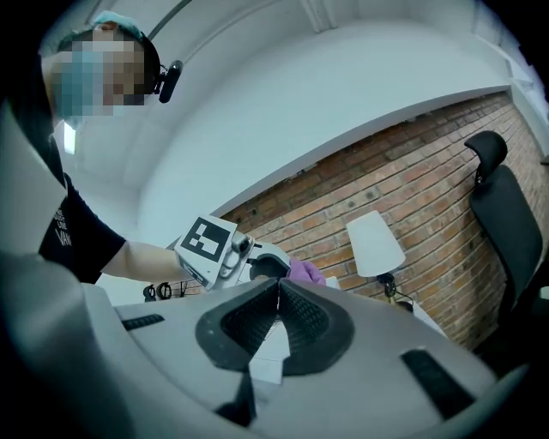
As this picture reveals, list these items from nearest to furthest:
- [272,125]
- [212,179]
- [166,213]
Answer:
[272,125]
[212,179]
[166,213]

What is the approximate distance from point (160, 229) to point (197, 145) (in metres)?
0.886

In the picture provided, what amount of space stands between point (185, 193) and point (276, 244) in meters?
0.776

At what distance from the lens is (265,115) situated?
1.966ft

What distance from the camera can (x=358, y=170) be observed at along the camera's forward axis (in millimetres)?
494

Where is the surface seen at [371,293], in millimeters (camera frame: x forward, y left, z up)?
(401, -383, -313)

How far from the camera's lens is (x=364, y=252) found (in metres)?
0.332

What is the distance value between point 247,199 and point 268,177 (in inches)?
7.26

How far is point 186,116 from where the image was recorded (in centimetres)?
126.5

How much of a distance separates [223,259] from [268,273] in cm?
8.8

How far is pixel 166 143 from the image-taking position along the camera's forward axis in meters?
1.432

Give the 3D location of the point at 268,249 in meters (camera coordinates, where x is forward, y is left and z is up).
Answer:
(0.215, 0.012, -0.057)

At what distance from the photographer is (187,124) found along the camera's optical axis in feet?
3.765

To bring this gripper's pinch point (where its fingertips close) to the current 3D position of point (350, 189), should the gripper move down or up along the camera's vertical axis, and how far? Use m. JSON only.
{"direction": "up", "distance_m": 0.166}

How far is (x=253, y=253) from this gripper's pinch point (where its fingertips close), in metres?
0.103

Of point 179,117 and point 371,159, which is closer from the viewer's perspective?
point 371,159

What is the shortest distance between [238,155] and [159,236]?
1164mm

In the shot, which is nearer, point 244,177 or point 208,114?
point 244,177

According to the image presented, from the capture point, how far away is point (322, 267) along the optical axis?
0.510m

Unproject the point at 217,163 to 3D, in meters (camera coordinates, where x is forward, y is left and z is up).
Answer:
(0.710, 0.351, 0.314)

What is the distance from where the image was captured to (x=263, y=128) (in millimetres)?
586

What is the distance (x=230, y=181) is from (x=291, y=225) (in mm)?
379

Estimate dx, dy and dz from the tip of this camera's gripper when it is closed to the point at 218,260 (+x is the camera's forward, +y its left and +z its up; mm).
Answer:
(44, 65, -3)

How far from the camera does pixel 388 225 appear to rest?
41.7cm

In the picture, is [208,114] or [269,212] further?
[208,114]

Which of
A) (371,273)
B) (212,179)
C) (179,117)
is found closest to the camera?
(371,273)

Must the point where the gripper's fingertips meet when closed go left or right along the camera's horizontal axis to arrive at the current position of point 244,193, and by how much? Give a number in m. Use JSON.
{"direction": "left", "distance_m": 0.141}
